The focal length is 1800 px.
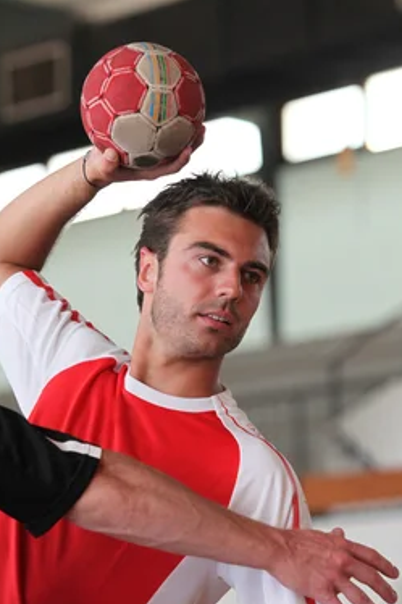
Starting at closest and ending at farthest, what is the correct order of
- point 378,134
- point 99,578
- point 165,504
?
1. point 165,504
2. point 99,578
3. point 378,134

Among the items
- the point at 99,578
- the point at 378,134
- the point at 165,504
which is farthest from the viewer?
the point at 378,134

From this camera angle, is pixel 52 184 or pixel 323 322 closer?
pixel 52 184

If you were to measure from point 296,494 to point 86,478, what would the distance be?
82cm

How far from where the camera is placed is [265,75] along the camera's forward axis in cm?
1245

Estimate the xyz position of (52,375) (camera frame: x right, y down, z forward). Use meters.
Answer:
(-0.25, 0.12, 3.04)

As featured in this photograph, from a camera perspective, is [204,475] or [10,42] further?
[10,42]

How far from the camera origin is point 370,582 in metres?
2.22

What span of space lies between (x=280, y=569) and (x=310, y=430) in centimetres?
1024

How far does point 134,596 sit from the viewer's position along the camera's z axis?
2831 mm

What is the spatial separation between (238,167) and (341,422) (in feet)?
7.09

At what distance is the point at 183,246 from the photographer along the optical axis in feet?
9.75

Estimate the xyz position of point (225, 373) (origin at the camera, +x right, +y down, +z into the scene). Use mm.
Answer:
(178, 527, 13186)

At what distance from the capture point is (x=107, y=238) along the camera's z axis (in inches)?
554

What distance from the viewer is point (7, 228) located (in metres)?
3.24

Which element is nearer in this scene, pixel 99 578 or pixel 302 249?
pixel 99 578

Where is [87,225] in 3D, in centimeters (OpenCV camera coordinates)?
(-89, -61, 1423)

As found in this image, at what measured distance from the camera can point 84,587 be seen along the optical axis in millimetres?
2808

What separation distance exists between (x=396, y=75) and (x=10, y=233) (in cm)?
945

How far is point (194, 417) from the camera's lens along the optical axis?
291cm

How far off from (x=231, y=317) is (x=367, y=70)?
9.66 metres

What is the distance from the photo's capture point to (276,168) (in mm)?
13425

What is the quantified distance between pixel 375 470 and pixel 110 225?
3.97 metres
